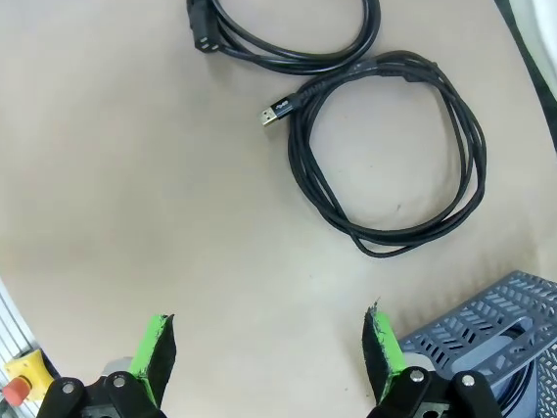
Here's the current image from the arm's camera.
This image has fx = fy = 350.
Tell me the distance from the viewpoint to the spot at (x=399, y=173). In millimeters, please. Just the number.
296

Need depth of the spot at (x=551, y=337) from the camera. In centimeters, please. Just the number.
19.3

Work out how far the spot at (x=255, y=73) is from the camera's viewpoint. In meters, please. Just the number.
0.280

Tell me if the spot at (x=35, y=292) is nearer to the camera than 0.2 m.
No

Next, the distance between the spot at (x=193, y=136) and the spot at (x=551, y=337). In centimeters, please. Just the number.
32.5

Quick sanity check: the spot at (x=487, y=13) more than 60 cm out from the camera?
No

